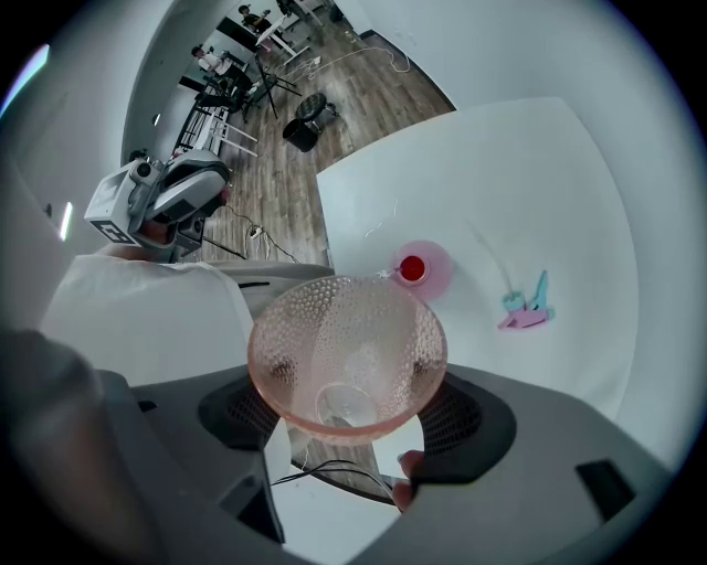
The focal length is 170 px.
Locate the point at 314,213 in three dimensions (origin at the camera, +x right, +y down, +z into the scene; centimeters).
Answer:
(-31.7, -57.5, 137.5)

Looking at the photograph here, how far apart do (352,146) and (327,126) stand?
18.22 inches

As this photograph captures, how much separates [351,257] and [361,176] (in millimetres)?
174

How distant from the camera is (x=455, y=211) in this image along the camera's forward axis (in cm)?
23.9

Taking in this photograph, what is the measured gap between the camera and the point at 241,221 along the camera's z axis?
196.0 centimetres

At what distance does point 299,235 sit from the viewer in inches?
57.49

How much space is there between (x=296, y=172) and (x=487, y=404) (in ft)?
6.230

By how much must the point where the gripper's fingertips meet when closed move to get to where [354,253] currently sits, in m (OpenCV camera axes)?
(0.013, -0.107, 0.227)

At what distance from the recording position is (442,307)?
0.258 metres

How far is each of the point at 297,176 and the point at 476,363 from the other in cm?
184.8

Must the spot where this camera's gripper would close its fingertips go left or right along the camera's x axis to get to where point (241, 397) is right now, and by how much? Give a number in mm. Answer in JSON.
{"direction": "left", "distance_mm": 34}

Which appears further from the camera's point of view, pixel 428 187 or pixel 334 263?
pixel 334 263

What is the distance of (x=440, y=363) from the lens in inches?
2.44

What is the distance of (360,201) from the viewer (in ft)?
1.053

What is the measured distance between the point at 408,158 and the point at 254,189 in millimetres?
2239

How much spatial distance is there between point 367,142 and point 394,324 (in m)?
1.512

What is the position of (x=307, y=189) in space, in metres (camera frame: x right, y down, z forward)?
(-0.396, -0.832, 1.402)

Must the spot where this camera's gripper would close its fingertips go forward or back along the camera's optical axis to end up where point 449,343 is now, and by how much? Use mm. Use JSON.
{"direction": "forward", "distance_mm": 146}

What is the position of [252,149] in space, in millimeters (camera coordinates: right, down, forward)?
(-1442, -1916, 1881)

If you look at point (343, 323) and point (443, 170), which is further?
point (443, 170)

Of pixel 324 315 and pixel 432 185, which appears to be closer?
pixel 324 315

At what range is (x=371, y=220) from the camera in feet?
1.025

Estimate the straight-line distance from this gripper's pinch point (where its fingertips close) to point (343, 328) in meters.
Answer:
0.024

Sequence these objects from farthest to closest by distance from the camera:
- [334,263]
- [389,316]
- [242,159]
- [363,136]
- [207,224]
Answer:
[207,224], [242,159], [363,136], [334,263], [389,316]

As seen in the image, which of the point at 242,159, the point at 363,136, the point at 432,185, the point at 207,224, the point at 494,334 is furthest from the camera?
the point at 207,224

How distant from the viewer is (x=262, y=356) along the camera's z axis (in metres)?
0.068

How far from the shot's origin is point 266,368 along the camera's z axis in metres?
0.070
